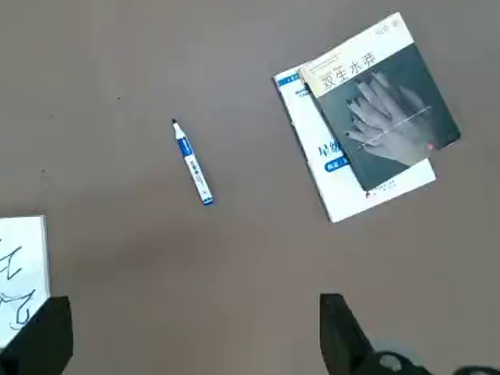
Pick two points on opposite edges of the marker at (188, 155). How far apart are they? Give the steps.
Physical size ~ 13.7 cm
Edges: (173, 119), (209, 204)
Size in pixels = sqrt((209 - 173)**2 + (204 - 119)**2) = 92 px
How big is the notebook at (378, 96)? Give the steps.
Physical size ~ 20.9 cm
Edges: (347, 40), (415, 163)
Size in pixels = sqrt((415 - 347)**2 + (163 - 40)**2) = 141 px
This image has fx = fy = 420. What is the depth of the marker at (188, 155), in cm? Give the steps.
Distance = focal length * physical size / size in pixels = 420 * 13.7 / 92 = 62.5 cm
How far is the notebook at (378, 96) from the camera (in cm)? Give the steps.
Distance = focal length * physical size / size in pixels = 420 * 20.9 / 141 = 62.3 cm
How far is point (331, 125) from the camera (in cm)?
61.9
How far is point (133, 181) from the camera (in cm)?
63.1
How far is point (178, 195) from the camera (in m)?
0.635
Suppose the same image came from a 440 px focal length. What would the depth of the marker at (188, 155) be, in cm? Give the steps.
Distance = focal length * physical size / size in pixels = 440 * 13.7 / 92 = 65.5 cm
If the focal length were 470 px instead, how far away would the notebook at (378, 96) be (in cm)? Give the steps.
Distance = focal length * physical size / size in pixels = 470 * 20.9 / 141 = 69.7 cm
